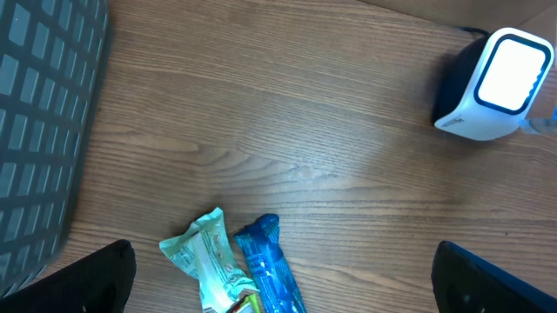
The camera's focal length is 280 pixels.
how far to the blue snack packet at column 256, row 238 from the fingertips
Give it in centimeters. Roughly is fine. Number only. 25
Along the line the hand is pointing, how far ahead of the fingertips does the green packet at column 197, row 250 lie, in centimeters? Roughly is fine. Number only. 16
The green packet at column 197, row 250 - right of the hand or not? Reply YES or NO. NO
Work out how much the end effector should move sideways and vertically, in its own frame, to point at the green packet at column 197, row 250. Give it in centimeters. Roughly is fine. 9 to the left, then 16 down
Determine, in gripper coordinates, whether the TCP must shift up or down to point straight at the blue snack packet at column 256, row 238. down
